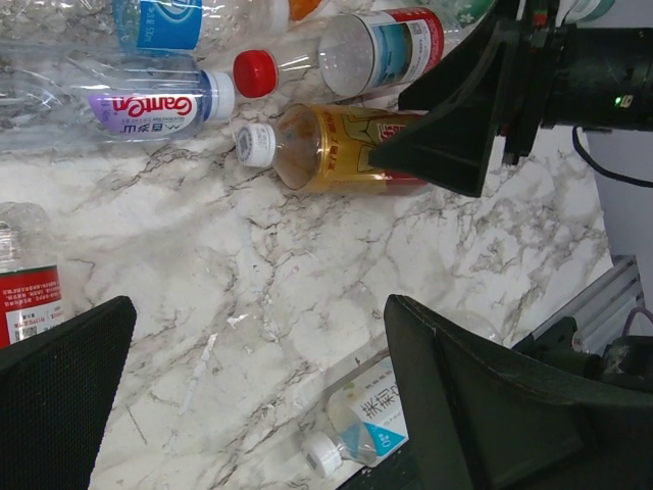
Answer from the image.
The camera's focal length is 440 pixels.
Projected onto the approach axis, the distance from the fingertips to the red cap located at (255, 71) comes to 0.209 meters.
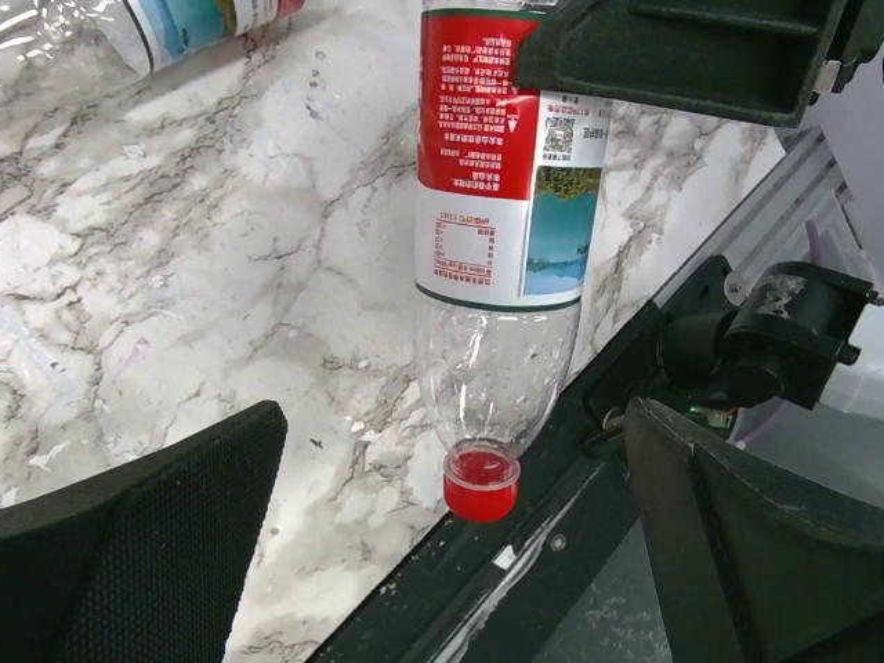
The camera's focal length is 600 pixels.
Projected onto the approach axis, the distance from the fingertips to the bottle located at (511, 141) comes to 0.081 meters.
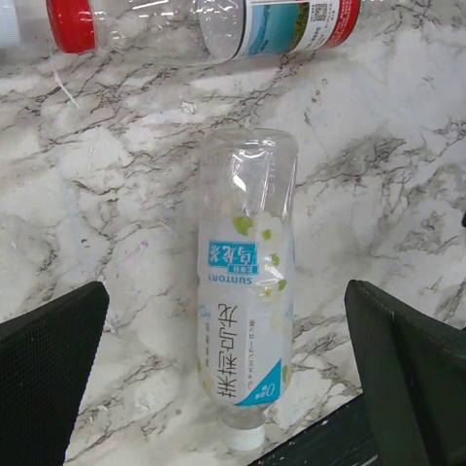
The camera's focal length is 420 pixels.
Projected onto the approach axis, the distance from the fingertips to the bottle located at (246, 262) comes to 0.070 meters.
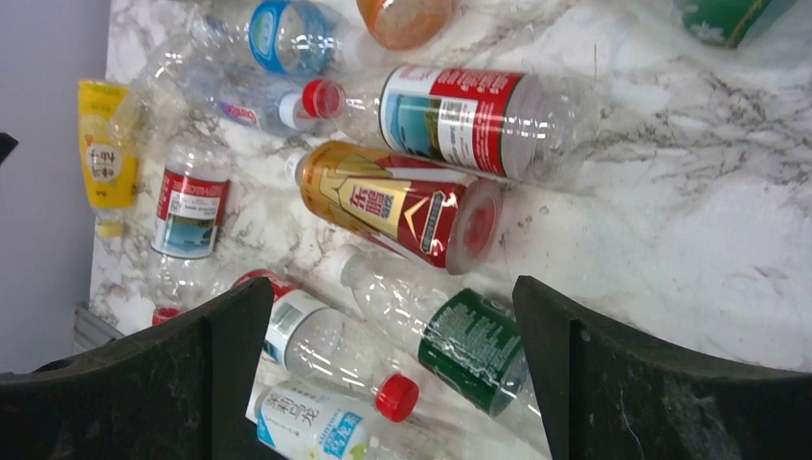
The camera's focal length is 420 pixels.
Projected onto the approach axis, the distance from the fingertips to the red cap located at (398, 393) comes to 0.020 meters.
